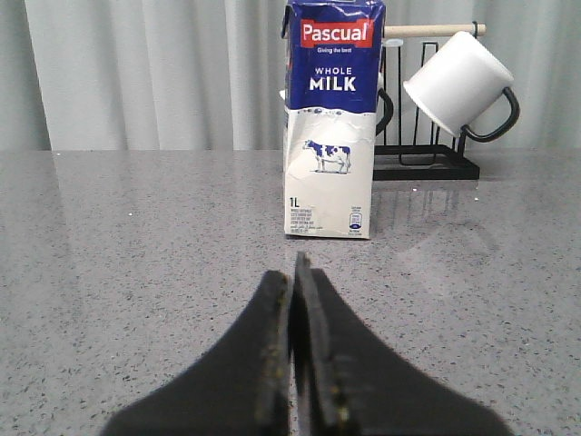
What's the distance to pixel [142, 83] from the camera position? It's about 69.3 cm away.
What distance is pixel [268, 247] from the camera at? Estimated at 38.2 cm.
what is distance of pixel [93, 335] to the camera I'd say 27.2 cm.
Please determine how far apart pixel [268, 247] and pixel [489, 65] are. I'd say 30.8 cm.
is pixel [251, 241] nearer to camera compared to pixel [186, 355]
Yes or no? No
Quick one: pixel [508, 282] nearer the lens than pixel [489, 65]? Yes or no? Yes
Report the point-to-point distance between pixel [93, 335] and pixel [251, 241]. Somewhere around 15.5 cm.
